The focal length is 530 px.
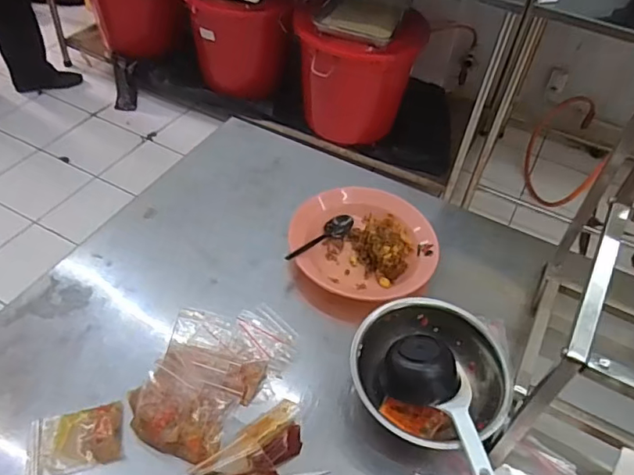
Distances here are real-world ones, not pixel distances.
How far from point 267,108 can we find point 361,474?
6.256 ft

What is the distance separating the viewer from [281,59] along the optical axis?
2.184 metres

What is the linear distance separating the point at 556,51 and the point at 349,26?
3.822 ft

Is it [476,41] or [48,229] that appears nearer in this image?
[48,229]

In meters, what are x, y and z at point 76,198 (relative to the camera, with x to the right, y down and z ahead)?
(-0.878, -0.144, 1.947)

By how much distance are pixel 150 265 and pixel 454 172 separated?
151.8 centimetres

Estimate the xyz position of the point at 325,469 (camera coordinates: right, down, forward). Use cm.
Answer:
(0.9, 25.1, 57.4)

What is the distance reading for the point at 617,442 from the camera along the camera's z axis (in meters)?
0.568

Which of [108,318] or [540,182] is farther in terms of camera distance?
[540,182]

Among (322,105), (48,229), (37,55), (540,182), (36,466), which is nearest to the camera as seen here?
(36,466)

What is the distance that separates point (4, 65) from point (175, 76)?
723mm

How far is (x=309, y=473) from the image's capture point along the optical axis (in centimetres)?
56.9

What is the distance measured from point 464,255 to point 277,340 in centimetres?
38.2

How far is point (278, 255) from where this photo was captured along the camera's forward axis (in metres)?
0.766

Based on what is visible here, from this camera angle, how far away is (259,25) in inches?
84.24

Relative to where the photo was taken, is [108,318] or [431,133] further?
[431,133]

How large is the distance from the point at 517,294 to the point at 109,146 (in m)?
1.905

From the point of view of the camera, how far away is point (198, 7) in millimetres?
2088

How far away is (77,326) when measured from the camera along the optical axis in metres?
0.667

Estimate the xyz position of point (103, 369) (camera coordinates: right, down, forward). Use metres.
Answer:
(-0.252, 0.156, 0.630)

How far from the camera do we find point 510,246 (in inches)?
32.67

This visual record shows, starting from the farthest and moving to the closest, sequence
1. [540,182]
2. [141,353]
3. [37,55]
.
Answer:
[540,182] > [37,55] > [141,353]

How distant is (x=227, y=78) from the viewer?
2.256 meters
